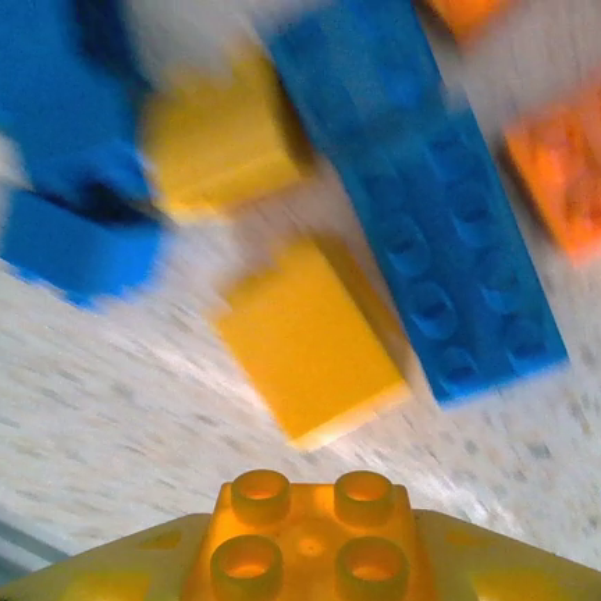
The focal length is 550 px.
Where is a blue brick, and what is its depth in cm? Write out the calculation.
Position in the image: (425, 188)
Edge pixels: (402, 135), (506, 381)
Apparent size = sqrt((506 - 402)^2 + (381 - 135)^2) = 267 px
Actual size: about 6.0 cm
Depth = focal length * actual size / apparent size = 550 * 6.0 / 267 = 12.4 cm
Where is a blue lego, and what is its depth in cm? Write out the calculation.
Position in the image: (96, 249)
Edge pixels: (10, 205), (151, 275)
Apparent size = sqrt((151 - 10)^2 + (275 - 205)^2) = 157 px
Actual size: about 3.9 cm
Depth = focal length * actual size / apparent size = 550 * 3.9 / 157 = 13.7 cm
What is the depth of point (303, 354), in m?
0.12
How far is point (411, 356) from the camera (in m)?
0.15
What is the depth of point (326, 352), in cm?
12.2
